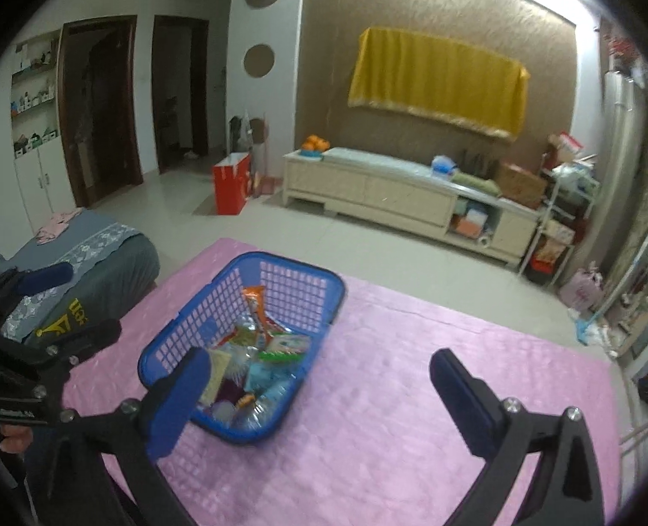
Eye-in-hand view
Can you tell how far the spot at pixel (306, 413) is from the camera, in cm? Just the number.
32.4

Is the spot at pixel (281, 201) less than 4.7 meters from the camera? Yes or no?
yes

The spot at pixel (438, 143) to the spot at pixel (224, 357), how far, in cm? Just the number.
183.1

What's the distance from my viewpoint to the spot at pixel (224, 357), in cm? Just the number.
32.5

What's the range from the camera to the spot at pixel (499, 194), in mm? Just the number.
1289

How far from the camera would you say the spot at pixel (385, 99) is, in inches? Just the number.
57.6

